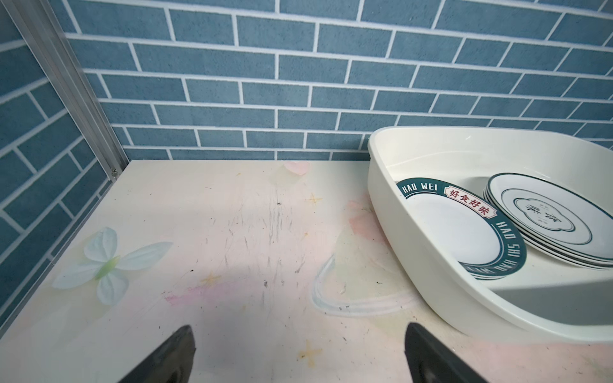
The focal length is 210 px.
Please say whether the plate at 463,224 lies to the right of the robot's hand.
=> Yes.
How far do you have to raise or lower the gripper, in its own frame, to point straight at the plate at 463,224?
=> 8.1 cm down.
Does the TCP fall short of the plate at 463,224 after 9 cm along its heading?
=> Yes.
